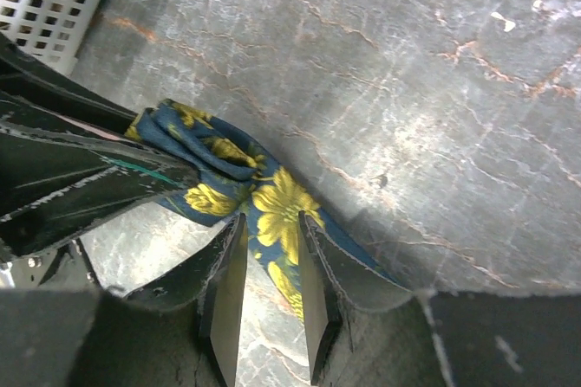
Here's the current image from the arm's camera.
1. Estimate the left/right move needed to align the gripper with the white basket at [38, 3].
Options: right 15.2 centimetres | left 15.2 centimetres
left 15.2 centimetres
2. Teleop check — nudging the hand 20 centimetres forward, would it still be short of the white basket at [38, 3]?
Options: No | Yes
No
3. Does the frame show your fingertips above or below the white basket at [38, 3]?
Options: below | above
below
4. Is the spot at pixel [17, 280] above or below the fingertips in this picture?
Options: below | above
below
